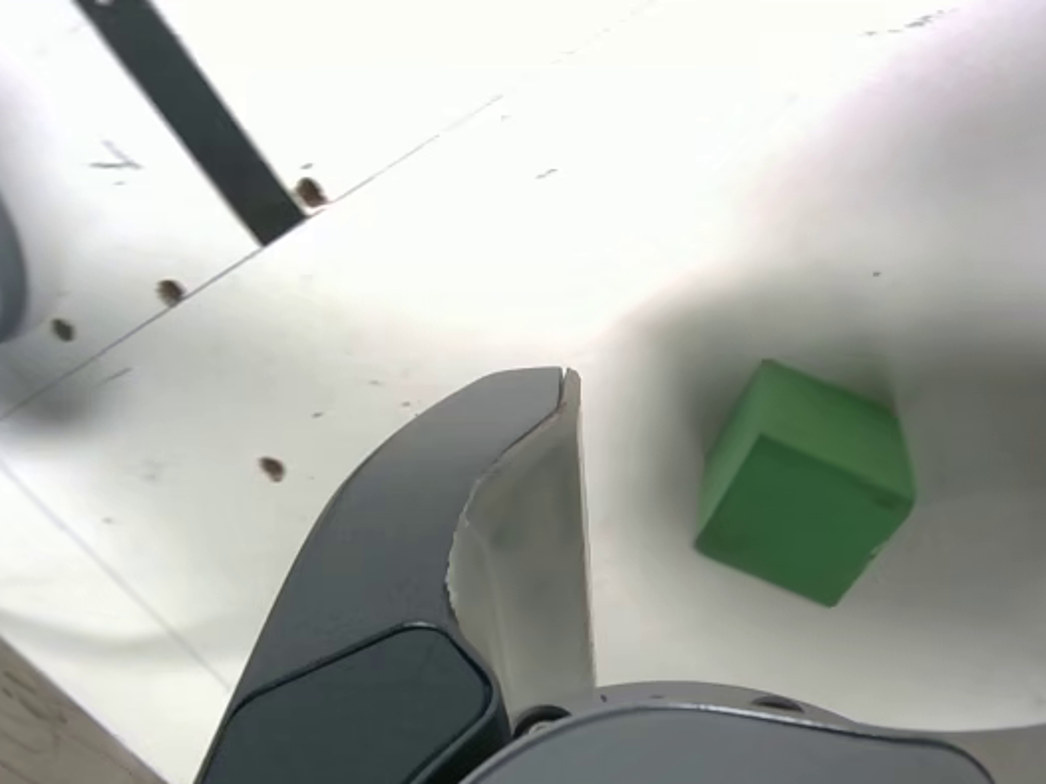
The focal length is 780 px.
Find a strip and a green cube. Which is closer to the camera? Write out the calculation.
Strip: pixel (179, 100), depth ~ 20.5 cm
Green cube: pixel (806, 482), depth ~ 17.8 cm
Compare the depths: 17.8 < 20.5
Closer to the camera: green cube
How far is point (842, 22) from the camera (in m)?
0.16
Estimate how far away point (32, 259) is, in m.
0.25
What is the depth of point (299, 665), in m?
0.07
